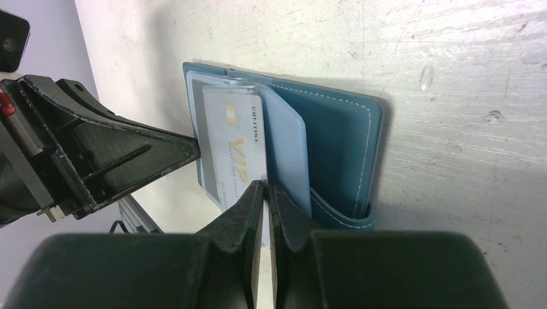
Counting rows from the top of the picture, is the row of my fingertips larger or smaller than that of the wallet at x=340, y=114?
larger
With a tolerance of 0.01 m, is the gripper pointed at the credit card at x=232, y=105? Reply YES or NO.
NO
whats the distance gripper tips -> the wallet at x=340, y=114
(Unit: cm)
6 cm
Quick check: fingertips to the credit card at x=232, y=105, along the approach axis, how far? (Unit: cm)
4 cm
